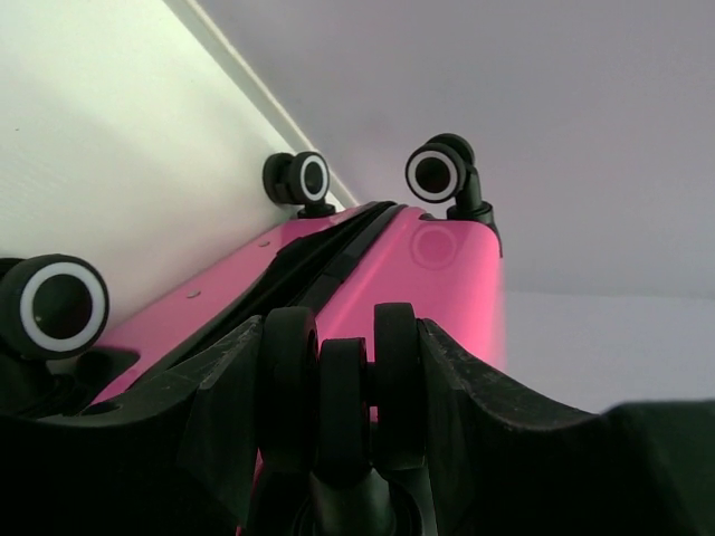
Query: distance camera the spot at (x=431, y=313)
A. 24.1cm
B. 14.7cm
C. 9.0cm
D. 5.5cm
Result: A. 24.1cm
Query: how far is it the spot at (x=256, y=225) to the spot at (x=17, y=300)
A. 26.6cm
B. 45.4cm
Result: A. 26.6cm
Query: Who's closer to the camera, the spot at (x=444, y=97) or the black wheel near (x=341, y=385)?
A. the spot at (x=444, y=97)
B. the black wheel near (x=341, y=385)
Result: B. the black wheel near (x=341, y=385)
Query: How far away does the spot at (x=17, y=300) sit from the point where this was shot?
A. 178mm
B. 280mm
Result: A. 178mm
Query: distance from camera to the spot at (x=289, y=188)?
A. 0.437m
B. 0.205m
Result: A. 0.437m
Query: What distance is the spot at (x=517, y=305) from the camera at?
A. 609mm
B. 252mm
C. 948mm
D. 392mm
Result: C. 948mm
